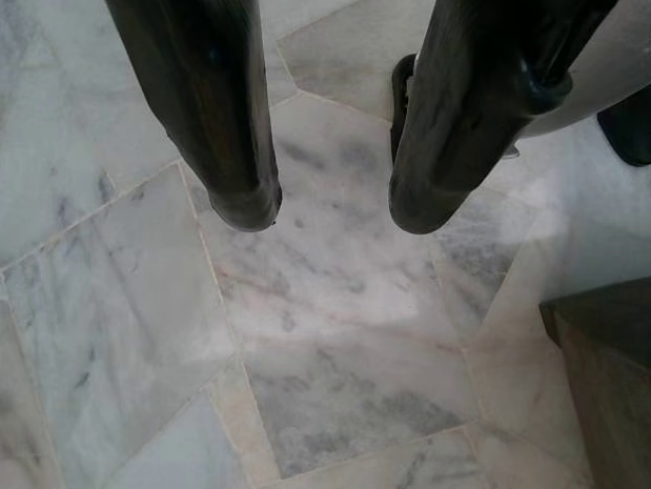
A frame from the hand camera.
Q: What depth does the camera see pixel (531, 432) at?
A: Roughly 61.3 centimetres from the viewpoint.
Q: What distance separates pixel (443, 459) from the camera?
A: The camera is 61.9 centimetres from pixel (443, 459).
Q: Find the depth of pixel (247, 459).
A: 63.3 centimetres from the camera.
